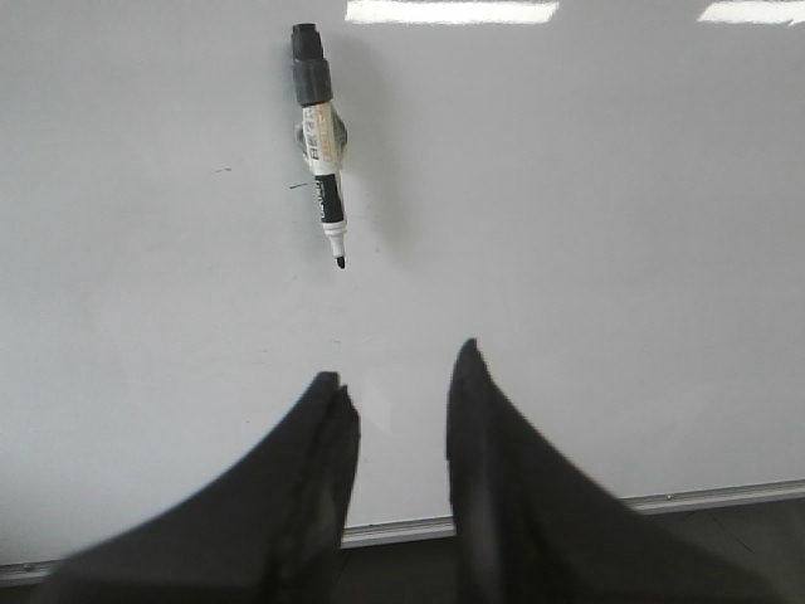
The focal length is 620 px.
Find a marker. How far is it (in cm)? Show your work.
Pixel: (322, 128)
Endpoints: (305, 149), (344, 141)
Size in the image = sqrt((344 - 305)^2 + (149 - 141)^2) = 40 px
Actual size: about 2.4 cm
Distance = focal length * actual size / size in the image = 620 * 2.4 / 40 = 37.2 cm
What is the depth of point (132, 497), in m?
0.438
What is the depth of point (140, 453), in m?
0.426
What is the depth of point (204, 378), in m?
0.413
